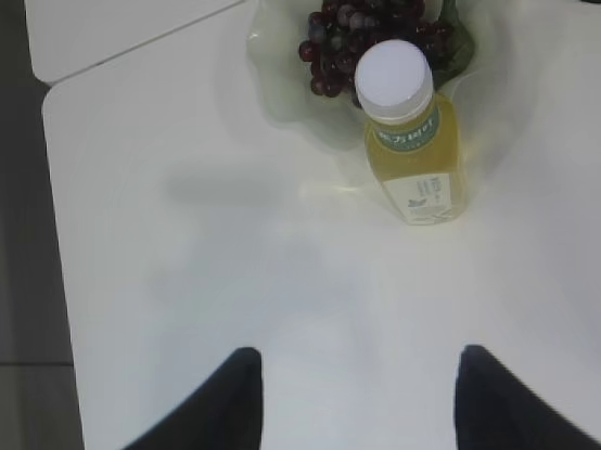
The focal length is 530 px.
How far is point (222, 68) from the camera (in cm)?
55.8
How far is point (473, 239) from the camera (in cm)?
45.3
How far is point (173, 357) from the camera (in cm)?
49.7
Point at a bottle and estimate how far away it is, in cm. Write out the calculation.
Pixel: (410, 140)
Opposite edges: (365, 139), (456, 124)
Size in pixels = sqrt((456 - 365)^2 + (139 - 124)^2) = 92 px
Physical size ≈ 5.8 cm
Depth = focal length * physical size / size in pixels = 530 * 5.8 / 92 = 33.4 cm
